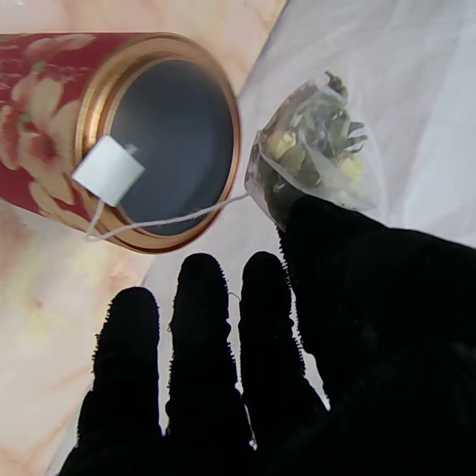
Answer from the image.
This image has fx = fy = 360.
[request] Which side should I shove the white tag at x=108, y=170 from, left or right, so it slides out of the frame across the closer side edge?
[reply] Right
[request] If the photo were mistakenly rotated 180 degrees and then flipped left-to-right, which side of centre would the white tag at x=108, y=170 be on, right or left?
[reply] Left
